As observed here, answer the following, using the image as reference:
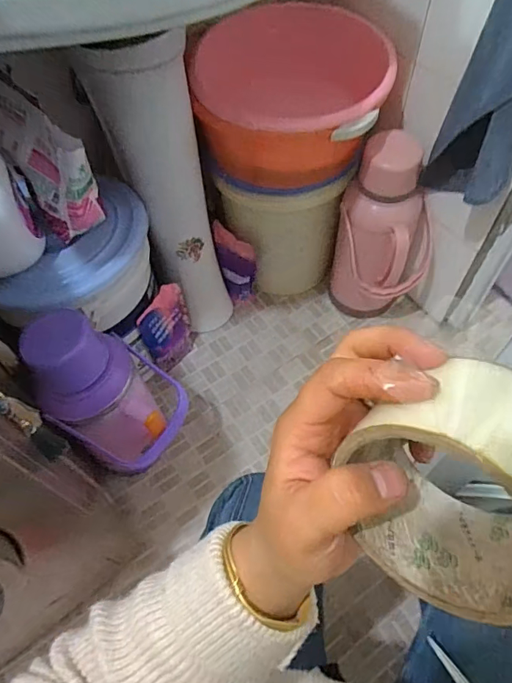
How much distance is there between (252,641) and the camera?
9.52 inches

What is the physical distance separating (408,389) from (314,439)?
55 mm

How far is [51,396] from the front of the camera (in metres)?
0.650

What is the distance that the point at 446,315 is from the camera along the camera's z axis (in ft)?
3.412

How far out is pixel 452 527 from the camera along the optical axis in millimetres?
217

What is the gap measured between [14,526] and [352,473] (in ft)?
2.421

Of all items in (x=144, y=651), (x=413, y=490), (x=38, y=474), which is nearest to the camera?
(x=413, y=490)

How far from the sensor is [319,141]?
767 millimetres

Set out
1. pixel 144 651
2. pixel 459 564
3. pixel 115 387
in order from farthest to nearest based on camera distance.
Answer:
pixel 115 387
pixel 144 651
pixel 459 564

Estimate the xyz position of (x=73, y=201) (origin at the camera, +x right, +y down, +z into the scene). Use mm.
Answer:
(-260, -198, 656)

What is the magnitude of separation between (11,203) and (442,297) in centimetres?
85.6

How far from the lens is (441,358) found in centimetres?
19.5

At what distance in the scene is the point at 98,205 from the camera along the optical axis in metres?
0.744

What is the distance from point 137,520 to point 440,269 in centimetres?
81.3

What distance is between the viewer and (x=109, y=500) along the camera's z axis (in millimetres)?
839

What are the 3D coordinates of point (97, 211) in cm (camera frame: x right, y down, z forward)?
(-25.2, -20.6, 73.4)

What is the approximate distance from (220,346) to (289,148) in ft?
1.529

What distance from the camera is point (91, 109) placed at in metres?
0.718

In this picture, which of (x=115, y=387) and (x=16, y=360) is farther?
(x=115, y=387)

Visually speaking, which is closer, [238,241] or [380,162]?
[380,162]

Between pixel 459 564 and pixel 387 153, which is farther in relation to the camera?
pixel 387 153

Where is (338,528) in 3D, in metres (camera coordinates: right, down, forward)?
(0.032, 0.073, 0.181)

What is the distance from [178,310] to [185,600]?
0.756 metres
